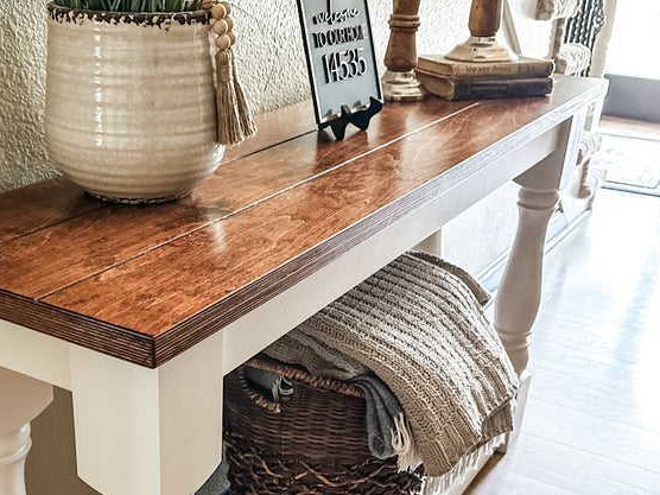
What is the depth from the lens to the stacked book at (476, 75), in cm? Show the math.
Edges: (417, 78), (553, 79)
Actual span across the view: about 24.5 cm
Span in the image = sqrt((553 - 417)^2 + (79 - 78)^2) = 136 px
Focal length: about 930 px
Distance from the camera = focal length * actual span / span in the image = 930 * 24.5 / 136 = 167.5 cm
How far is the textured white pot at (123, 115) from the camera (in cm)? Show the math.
Edges: (134, 14), (134, 201)
Actual span across the view: about 19.2 cm
Span in the image = 201 - 14 = 187 px
Distance from the camera = focal length * actual span / span in the image = 930 * 19.2 / 187 = 95.5 cm
